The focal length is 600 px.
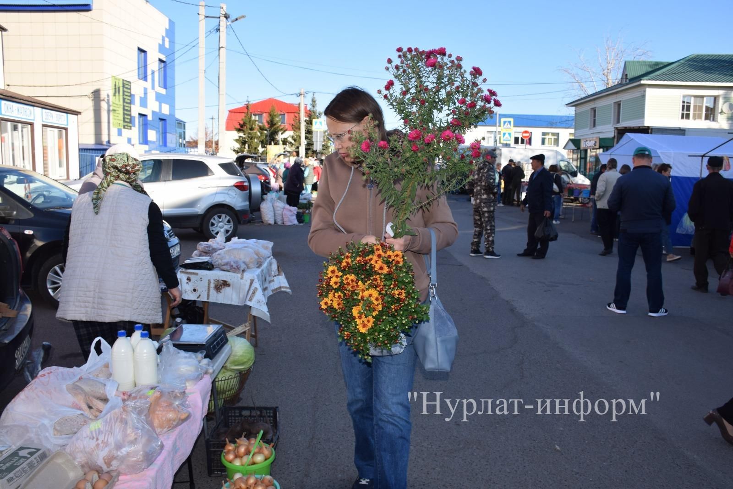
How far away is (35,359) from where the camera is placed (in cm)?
448

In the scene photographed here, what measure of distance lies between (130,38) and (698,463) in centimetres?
3705

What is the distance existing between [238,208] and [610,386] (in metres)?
10.4

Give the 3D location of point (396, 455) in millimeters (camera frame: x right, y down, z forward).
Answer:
(141, 995, 2830)

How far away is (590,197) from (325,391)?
15288 mm

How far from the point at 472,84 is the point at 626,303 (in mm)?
5930

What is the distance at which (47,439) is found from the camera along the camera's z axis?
2695 mm

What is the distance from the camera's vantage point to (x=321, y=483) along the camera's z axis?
142 inches

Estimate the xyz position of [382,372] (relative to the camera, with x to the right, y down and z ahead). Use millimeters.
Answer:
(76, 597, 2811)

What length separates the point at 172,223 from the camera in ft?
44.7

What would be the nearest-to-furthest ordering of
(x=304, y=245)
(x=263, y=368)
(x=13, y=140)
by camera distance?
(x=263, y=368), (x=304, y=245), (x=13, y=140)

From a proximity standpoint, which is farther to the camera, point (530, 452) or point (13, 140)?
point (13, 140)

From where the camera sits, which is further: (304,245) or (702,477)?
(304,245)

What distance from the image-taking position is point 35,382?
9.71 feet

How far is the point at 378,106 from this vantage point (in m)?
2.92

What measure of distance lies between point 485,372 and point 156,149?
123 ft

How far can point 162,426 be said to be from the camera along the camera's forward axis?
2.81 metres

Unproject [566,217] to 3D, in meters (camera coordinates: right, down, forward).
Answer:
(7.46, -1.02, 22.39)

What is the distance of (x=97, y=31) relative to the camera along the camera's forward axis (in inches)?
1221

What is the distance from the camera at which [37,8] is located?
30.8 metres

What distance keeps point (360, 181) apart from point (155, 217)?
161cm

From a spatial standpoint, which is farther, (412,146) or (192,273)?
(192,273)

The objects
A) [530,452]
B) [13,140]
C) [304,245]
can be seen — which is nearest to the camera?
[530,452]
